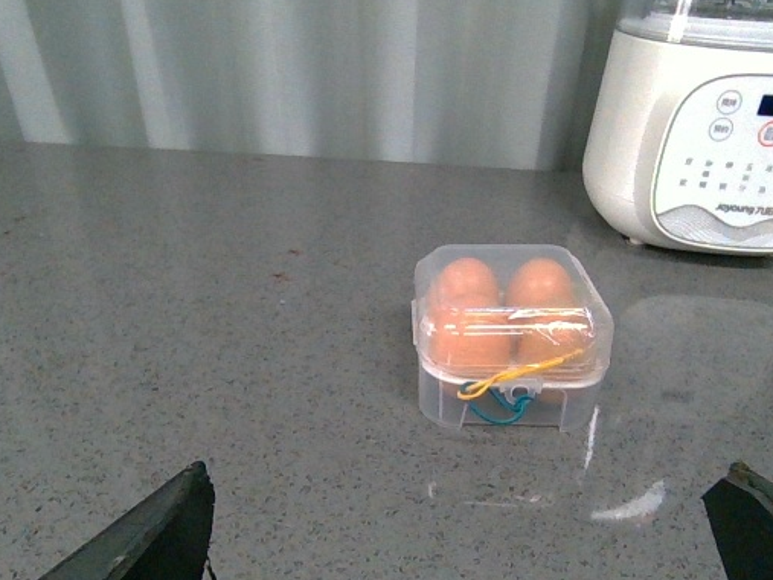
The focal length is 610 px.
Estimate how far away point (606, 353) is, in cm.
31.3
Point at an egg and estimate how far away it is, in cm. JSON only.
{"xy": [540, 283], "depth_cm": 34.3}
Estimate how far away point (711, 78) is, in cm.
44.6
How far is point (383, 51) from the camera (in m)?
0.691
